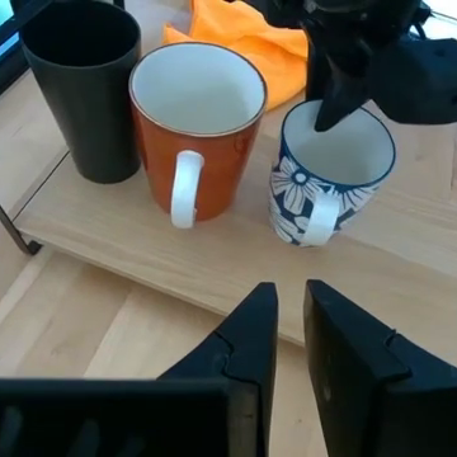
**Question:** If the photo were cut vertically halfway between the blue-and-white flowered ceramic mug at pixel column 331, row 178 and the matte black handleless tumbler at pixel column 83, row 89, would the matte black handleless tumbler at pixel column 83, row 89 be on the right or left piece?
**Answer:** left

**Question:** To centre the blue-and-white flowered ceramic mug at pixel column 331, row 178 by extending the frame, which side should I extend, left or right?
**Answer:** right

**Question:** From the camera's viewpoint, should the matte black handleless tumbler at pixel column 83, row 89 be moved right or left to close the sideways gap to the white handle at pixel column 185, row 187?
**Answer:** right

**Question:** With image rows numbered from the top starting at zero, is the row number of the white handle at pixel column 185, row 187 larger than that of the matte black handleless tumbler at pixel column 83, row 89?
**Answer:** yes

